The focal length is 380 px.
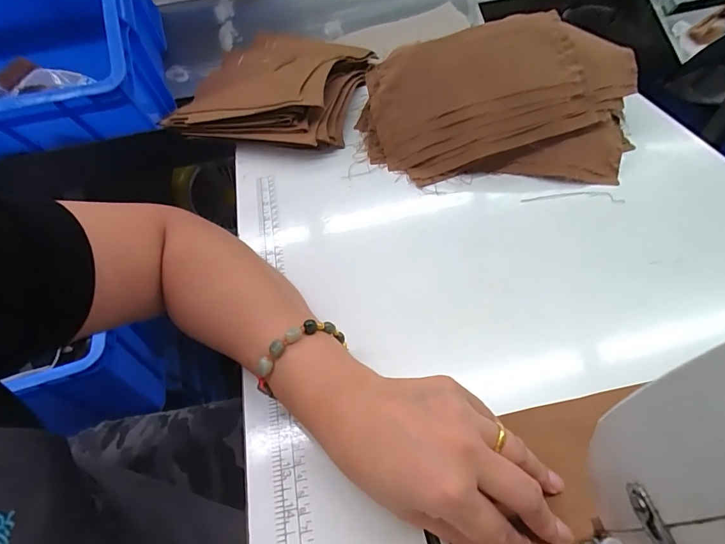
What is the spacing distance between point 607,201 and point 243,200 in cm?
41.3

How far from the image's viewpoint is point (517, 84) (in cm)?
40.6

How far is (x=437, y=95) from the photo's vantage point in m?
0.41

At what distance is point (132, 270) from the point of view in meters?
0.28

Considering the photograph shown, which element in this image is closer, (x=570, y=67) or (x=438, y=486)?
(x=438, y=486)

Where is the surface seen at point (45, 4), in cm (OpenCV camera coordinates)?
(-52.0, -43.8, 62.3)

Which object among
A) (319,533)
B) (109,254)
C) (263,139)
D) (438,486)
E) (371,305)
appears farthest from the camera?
(371,305)

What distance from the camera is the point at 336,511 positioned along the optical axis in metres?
0.24

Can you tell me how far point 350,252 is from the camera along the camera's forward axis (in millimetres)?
494

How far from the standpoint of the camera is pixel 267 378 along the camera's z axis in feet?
0.84

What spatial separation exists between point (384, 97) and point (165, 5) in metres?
0.58

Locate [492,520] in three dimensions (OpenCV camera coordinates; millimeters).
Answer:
(68, 130, 195)

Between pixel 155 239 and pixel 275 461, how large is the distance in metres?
0.19

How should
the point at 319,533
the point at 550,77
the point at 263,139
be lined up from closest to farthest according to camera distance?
the point at 319,533
the point at 550,77
the point at 263,139

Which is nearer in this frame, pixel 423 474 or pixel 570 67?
pixel 423 474

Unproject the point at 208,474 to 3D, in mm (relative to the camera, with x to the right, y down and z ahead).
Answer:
(-141, 185, 336)

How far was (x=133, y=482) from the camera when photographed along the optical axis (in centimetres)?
34.5

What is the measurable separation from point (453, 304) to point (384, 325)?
0.341 feet

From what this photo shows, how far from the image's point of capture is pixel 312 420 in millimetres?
232

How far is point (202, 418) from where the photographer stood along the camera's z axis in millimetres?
394

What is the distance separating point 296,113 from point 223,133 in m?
0.10

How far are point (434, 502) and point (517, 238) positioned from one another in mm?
335
